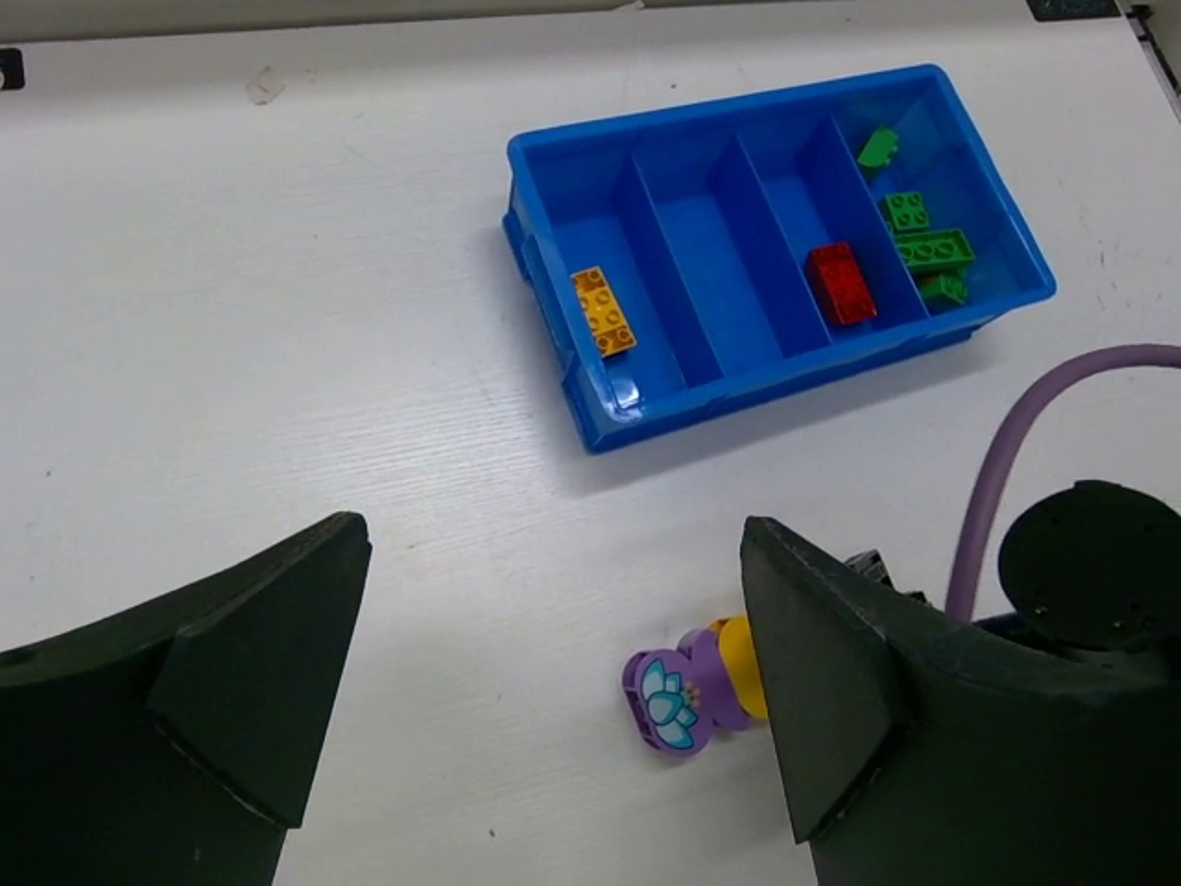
### Would a person carrying the purple lego at (x=667, y=700) over to the green brick at (x=929, y=250) have to move it toward the right or the left side of the photo?
Right

### Is the purple lego at (x=667, y=700) too wide to fit in a gripper that opens to 9 centimetres?
No

### In the image, does the green brick at (x=929, y=250) appear up or down from the purple lego at (x=667, y=700)?
Up

